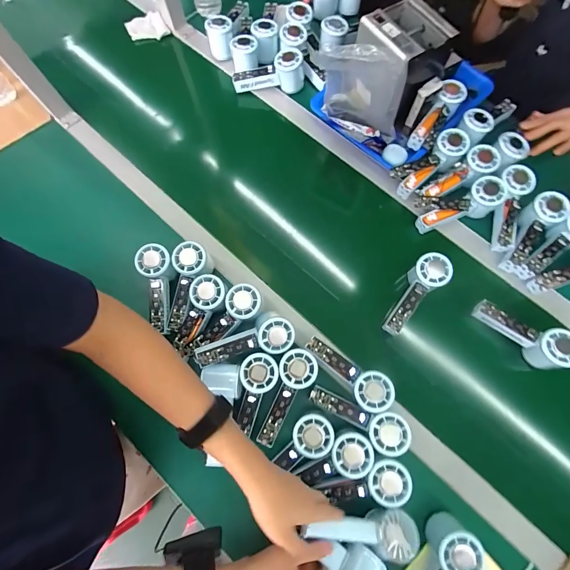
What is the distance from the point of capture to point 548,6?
2.147 feet

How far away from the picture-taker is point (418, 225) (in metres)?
0.56

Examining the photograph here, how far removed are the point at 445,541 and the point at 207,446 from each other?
338mm

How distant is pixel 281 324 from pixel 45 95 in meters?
0.66

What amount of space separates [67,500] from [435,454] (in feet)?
1.67

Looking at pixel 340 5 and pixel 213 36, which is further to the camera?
pixel 340 5

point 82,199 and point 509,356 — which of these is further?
point 82,199

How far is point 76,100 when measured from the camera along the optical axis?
78.5 centimetres

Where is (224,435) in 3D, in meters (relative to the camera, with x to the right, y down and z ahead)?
(-0.066, 0.166, 0.318)

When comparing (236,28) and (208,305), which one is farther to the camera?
(236,28)

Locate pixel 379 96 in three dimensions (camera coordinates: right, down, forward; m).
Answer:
(0.177, -0.348, 0.568)

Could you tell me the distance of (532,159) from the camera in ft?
1.94

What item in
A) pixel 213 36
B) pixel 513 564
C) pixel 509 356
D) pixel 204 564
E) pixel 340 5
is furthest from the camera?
pixel 340 5

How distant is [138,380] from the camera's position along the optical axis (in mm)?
295

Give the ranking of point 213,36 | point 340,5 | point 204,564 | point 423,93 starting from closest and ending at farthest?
point 204,564 → point 423,93 → point 213,36 → point 340,5

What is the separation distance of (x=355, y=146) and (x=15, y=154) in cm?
70.2

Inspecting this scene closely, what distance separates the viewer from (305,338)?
0.50 meters

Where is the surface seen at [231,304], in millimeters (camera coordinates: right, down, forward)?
(-86, 33, 475)

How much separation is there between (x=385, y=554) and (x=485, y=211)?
0.57 meters

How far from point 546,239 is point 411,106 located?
355 millimetres

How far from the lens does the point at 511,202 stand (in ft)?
1.74

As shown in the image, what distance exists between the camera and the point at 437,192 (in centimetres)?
56.0

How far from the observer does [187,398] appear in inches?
11.81
